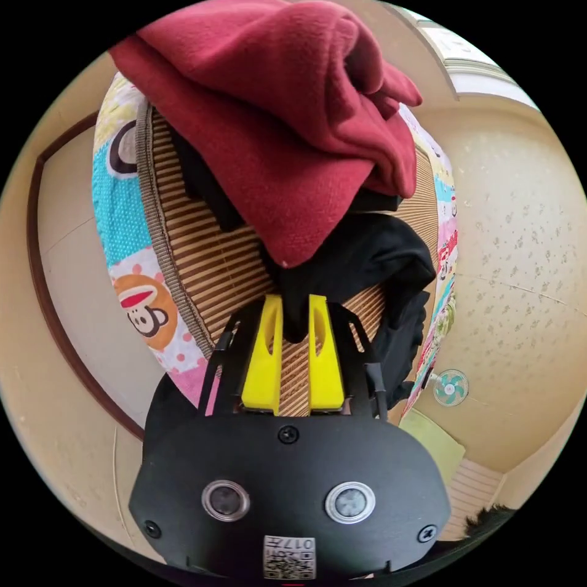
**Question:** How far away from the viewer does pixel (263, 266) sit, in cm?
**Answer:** 18.1

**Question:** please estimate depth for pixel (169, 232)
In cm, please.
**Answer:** 12.3

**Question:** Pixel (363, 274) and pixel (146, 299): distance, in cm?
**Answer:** 27.9

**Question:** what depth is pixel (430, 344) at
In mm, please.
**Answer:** 965

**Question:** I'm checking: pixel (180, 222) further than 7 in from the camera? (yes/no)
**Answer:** No

